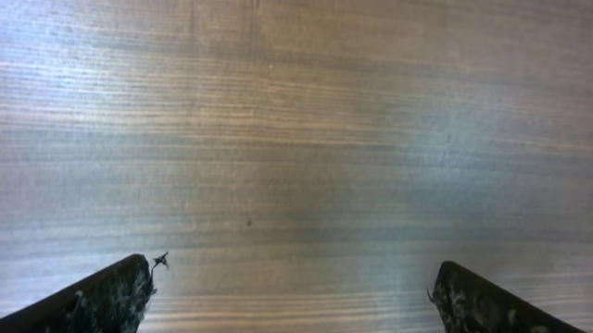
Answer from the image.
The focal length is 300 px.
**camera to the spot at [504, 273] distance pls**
about 280mm

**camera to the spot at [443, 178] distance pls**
about 242mm

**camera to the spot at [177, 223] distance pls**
about 210mm

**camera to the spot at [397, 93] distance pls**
about 218mm

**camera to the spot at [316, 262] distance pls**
about 238mm

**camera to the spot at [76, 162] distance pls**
about 188mm

